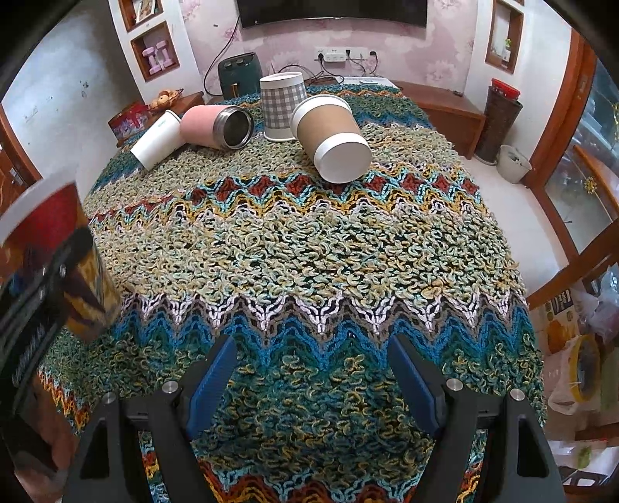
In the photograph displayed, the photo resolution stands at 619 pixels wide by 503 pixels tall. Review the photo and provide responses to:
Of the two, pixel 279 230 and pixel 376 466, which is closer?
pixel 376 466

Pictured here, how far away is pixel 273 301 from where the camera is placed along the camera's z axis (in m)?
0.174

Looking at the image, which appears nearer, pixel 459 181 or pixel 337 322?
pixel 337 322

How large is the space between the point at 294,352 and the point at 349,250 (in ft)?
0.287

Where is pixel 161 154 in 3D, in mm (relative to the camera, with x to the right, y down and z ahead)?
(-225, -177, 271)

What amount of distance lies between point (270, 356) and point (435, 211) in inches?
7.61

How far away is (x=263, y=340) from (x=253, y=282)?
46mm

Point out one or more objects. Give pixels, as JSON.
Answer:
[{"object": "cup", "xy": [53, 216]}]

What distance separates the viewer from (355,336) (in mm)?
159

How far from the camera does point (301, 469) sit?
0.385ft

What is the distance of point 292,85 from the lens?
8.28 inches

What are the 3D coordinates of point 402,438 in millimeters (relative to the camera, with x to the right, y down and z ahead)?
(59, 109, 121)

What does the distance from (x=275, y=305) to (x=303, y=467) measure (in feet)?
0.389

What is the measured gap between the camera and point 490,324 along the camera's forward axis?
0.148m

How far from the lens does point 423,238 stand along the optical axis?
0.609 feet

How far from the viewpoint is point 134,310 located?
0.592 ft

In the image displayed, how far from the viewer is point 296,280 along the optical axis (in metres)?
0.178

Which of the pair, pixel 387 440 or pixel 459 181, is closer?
pixel 387 440
